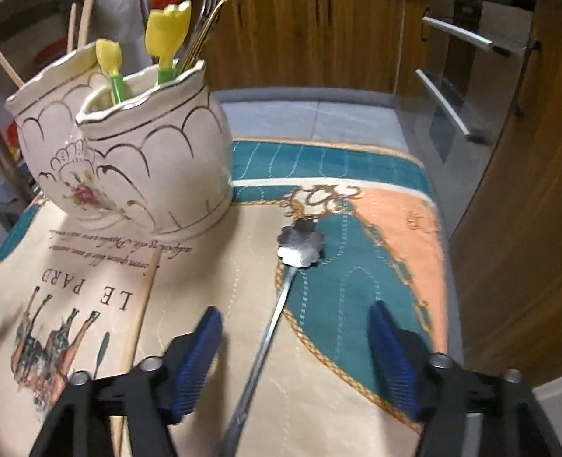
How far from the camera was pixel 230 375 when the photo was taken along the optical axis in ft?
0.37

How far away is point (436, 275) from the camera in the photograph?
135 millimetres

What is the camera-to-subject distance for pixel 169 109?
0.11 metres

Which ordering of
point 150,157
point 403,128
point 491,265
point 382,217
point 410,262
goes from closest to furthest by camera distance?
point 150,157 < point 410,262 < point 382,217 < point 491,265 < point 403,128

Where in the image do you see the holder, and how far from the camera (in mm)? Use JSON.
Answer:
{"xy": [152, 158], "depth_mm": 117}

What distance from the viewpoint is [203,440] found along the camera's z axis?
3.55 inches

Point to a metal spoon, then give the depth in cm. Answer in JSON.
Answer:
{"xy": [270, 329], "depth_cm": 12.6}

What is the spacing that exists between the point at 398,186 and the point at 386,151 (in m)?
0.05

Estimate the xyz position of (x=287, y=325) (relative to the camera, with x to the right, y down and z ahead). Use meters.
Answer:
(0.003, 0.047, 0.126)

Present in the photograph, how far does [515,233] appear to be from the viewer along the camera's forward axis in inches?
12.54

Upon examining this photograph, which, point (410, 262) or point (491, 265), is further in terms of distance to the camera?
point (491, 265)

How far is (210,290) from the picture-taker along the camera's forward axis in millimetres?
144

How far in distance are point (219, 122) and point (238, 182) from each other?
6.5 cm

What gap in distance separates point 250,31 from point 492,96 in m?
1.26

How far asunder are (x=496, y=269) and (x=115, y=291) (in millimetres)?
548

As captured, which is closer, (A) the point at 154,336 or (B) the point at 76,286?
(A) the point at 154,336

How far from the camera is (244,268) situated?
0.15 metres

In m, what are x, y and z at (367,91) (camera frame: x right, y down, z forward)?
(0.473, -0.778, 1.319)

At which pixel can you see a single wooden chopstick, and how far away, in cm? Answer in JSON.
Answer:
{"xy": [139, 325], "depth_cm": 13.2}

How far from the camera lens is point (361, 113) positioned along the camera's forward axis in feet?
4.36
